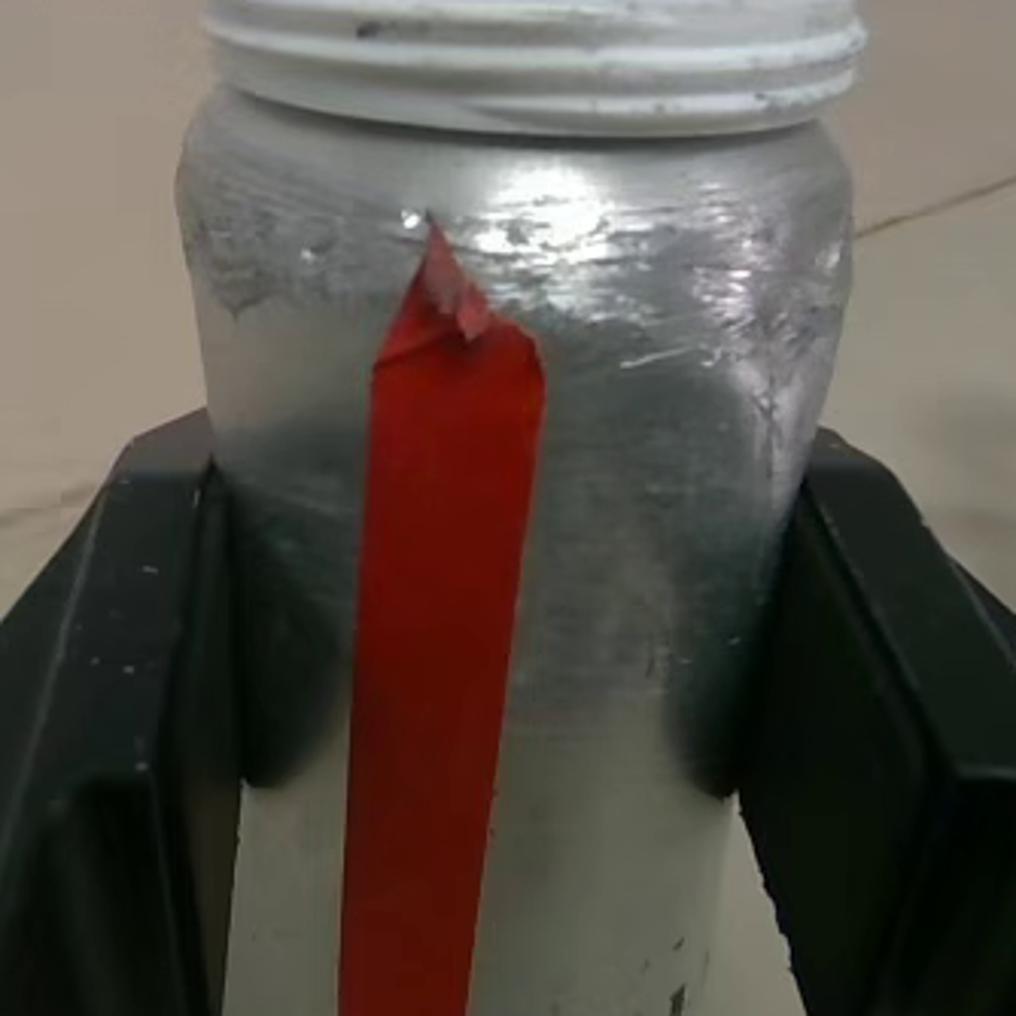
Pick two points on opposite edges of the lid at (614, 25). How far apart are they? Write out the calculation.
Physical size ≈ 3.7 cm
Endpoints: (203, 12), (863, 34)
Size in pixels = sqrt((863 - 203)^2 + (34 - 12)^2) = 660 px
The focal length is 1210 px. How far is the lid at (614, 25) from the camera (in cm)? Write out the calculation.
Depth = focal length * physical size / size in pixels = 1210 * 3.7 / 660 = 6.8 cm
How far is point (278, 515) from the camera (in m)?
0.074
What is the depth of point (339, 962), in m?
0.077
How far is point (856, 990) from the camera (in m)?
0.067
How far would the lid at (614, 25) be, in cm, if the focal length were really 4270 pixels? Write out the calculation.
Depth = focal length * physical size / size in pixels = 4270 * 3.7 / 660 = 23.9 cm
